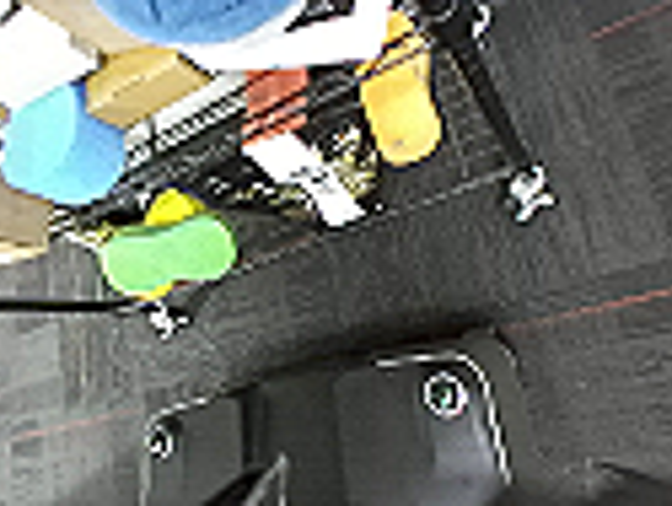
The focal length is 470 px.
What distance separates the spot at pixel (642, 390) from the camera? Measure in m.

Approximately 0.735 metres.

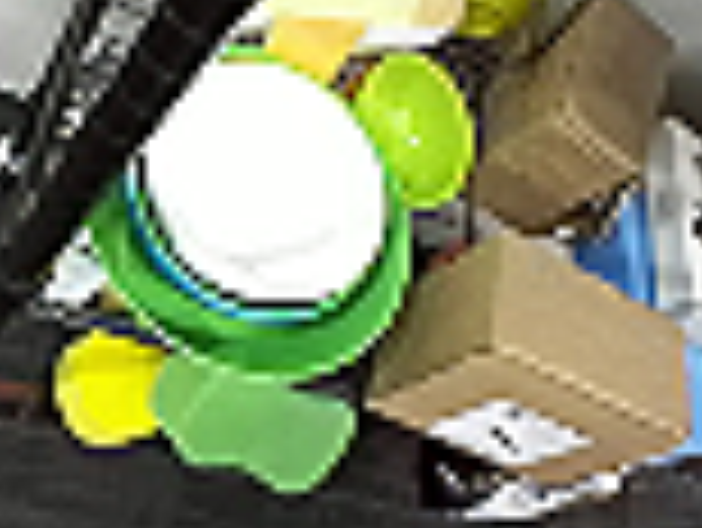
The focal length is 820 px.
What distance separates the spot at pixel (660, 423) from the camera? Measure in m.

Approximately 0.500 metres.

